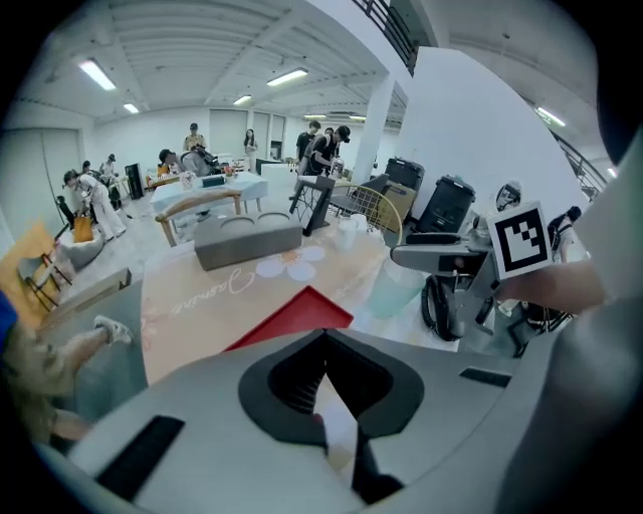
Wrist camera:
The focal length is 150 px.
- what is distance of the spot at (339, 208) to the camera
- 1.35 metres
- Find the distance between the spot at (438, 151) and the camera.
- 1.88 metres
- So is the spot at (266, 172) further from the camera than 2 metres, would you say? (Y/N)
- Y
